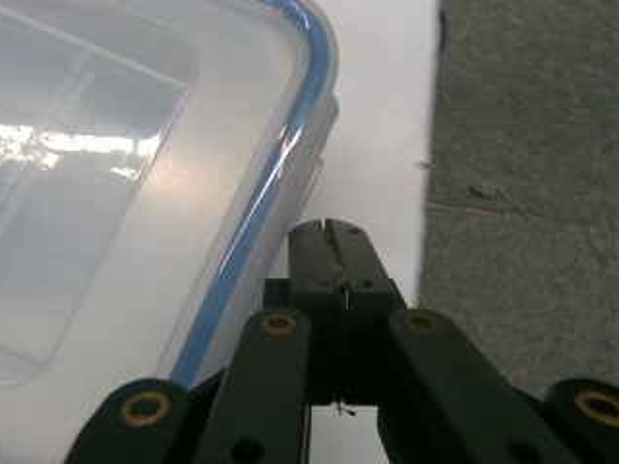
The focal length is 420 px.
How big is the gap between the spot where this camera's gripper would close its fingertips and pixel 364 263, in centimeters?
2.4

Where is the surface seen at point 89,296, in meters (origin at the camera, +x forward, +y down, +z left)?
(0.149, 0.024, 0.081)

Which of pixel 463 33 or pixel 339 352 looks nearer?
pixel 339 352

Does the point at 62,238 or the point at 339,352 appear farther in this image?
the point at 62,238

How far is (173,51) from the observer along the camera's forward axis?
16.4 centimetres

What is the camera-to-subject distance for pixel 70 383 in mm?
143

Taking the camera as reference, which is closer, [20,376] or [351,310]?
[351,310]

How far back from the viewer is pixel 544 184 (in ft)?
2.516

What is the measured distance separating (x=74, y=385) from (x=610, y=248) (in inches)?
34.28

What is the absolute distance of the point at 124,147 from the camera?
0.159 metres

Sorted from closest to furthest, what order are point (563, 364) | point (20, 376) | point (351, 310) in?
point (351, 310)
point (20, 376)
point (563, 364)

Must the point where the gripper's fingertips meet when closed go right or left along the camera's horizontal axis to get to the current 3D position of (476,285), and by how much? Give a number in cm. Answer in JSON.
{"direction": "right", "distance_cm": 28.1}

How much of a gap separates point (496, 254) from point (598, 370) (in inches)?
10.01

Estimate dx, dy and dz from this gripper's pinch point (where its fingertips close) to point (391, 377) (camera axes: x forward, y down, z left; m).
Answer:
(-0.039, 0.017, -0.012)

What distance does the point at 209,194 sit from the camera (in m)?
0.156

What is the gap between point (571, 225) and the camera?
0.761 meters

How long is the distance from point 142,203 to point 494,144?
0.743 m

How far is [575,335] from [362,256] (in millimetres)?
794

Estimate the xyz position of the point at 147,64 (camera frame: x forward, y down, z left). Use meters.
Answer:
(0.162, -0.066, 0.064)

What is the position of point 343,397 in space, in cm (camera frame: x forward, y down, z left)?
(8.0, 3.1, -0.6)

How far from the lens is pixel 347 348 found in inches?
3.14

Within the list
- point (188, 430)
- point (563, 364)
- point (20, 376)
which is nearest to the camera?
point (188, 430)

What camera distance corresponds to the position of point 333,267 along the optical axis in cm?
9.0

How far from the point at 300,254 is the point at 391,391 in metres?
0.035

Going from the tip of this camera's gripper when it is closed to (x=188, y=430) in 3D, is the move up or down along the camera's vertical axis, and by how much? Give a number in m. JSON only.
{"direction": "down", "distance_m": 0.018}

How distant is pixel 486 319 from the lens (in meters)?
0.723

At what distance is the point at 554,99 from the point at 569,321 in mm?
402
